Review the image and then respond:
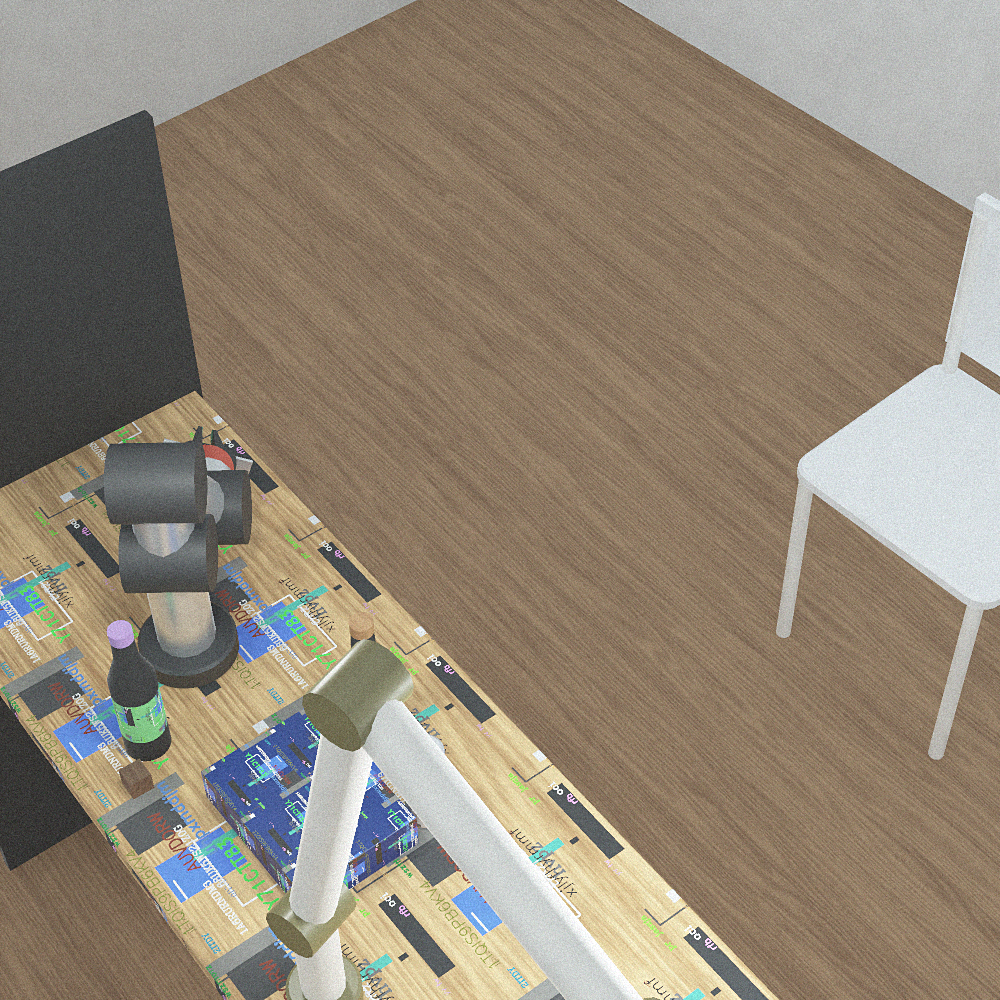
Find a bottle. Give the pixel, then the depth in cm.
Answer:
[136, 697], 231.2 cm

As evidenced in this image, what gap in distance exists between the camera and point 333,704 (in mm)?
1599

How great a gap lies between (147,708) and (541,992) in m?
0.60

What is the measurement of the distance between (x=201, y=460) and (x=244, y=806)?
42.6cm

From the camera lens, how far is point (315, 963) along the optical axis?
6.783 ft

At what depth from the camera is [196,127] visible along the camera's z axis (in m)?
4.78

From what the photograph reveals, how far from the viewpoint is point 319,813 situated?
1790 mm

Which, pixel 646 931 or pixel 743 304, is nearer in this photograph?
pixel 646 931

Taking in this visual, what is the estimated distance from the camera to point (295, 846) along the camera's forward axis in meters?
2.25

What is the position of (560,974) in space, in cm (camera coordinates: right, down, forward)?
(5.2, 40.4, 160.1)

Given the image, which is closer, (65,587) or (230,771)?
(230,771)

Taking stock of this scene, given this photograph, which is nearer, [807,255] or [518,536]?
[518,536]

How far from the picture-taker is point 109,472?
2.26 meters

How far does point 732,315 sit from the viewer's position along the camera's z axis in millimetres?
4265

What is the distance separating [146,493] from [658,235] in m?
2.42

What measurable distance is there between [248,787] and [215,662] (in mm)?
224

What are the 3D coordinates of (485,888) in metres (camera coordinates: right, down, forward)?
(-0.012, 0.333, 1.611)

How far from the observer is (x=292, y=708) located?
2.46 m
